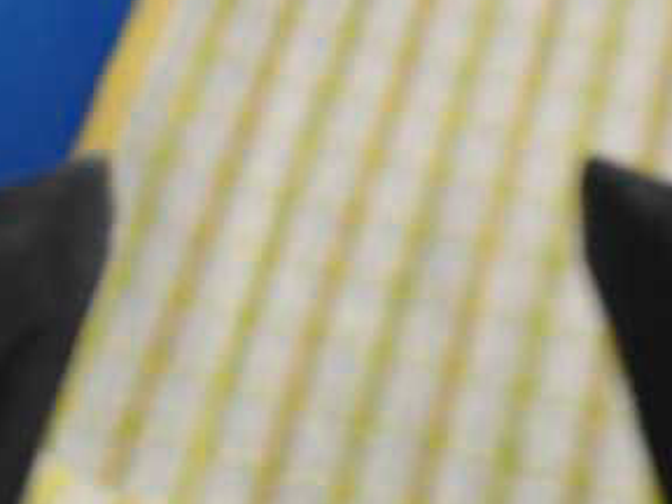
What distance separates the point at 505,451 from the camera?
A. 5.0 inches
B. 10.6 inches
B.
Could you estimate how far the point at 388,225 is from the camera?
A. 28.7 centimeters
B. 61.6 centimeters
A.
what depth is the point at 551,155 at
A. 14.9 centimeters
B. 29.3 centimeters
B.
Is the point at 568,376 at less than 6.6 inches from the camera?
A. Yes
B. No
B.
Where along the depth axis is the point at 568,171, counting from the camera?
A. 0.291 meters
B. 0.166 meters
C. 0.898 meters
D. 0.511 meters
A.
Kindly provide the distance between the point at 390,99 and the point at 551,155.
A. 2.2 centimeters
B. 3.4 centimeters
B.
